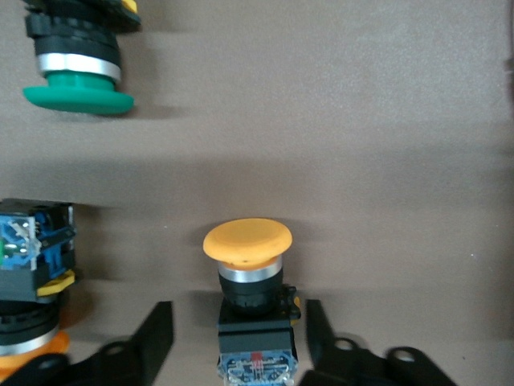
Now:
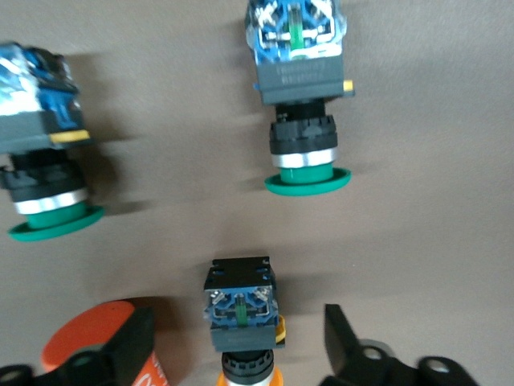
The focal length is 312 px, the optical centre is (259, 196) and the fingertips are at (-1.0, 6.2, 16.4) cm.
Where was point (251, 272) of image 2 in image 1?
[29, 208]
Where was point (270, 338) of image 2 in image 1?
[29, 286]
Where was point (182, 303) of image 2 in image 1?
out of view
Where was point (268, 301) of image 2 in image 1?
[29, 237]
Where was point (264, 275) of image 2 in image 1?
[41, 211]
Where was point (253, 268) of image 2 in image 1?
[35, 205]
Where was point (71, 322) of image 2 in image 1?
out of view
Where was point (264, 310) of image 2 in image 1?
[23, 249]
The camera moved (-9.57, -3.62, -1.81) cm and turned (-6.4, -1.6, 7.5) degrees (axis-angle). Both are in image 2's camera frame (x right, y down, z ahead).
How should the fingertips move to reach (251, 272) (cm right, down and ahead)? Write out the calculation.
Same point in image 1: (29, 208)
Lens distortion: small
Corrected for the turn = (29, 208) rotated by (6.4, 1.6, -7.5) degrees = (44, 202)
Shift in x = 44 - 251 = -207 px
Pixels from centre = 44 - 259 = -215 px
Depth = (focal length * move right - pixels from centre * move ahead) / shift = (312 * (-9.57) - (-215) * (-1.81)) / (-207) = (-2985.84 - 389.15) / (-207) = -3374.99 / (-207) = 16.3 cm
Right of the camera = (x - centre x) * depth / focal length = (251 - 259) * 16.3 / 312 = -0.4 cm
Down from the camera = (y - centre y) * depth / focal length = (272 - 196) * 16.3 / 312 = 4.0 cm
From the fingertips = (right, down, depth) - fingertips = (-0.4, 4.0, 16.3) - (-1.0, 6.2, 16.4) = (0.6, -2.2, -0.1) cm
Between the fingers? no
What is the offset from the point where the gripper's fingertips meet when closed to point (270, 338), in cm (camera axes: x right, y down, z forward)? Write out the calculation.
Same point in image 1: (29, 286)
Lens distortion: small
Corrected for the turn = (29, 286) rotated by (6.4, 1.6, -7.5) degrees = (59, 275)
Shift in x = 59 - 270 = -211 px
Pixels from centre = 59 - 259 = -200 px
Depth = (focal length * move right - pixels from centre * move ahead) / shift = (312 * (-9.57) - (-200) * (-1.81)) / (-211) = (-2985.84 - 362) / (-211) = -3347.84 / (-211) = 15.9 cm
Right of the camera = (x - centre x) * depth / focal length = (270 - 259) * 15.9 / 312 = 0.6 cm
Down from the camera = (y - centre y) * depth / focal length = (338 - 196) * 15.9 / 312 = 7.2 cm
From the fingertips = (right, down, depth) - fingertips = (0.6, 7.2, 15.9) - (-1.0, 6.2, 16.4) = (1.6, 1.0, -0.5) cm
Between the fingers? maybe
